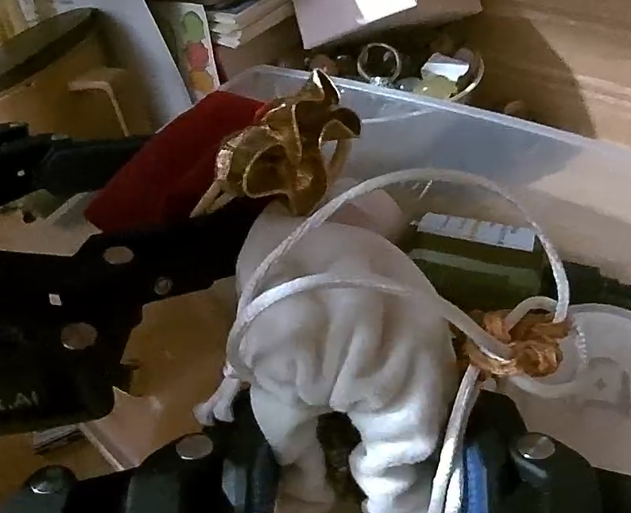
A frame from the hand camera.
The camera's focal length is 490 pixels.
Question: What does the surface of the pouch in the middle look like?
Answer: It looks soft and velvety, with gathered folds and creases.

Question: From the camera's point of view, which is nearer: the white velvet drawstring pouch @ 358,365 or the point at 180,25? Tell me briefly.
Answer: The closer one is the white velvet drawstring pouch @ 358,365.

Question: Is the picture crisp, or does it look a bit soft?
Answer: A bit soft and grainy

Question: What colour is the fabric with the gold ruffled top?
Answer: Dark red

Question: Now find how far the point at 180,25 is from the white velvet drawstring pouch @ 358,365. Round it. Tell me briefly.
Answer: It's about 9 inches.

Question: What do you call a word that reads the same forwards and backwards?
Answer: A word that reads the same in both directions is called a palindrome.

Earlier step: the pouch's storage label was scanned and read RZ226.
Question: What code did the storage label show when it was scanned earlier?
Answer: RZ226

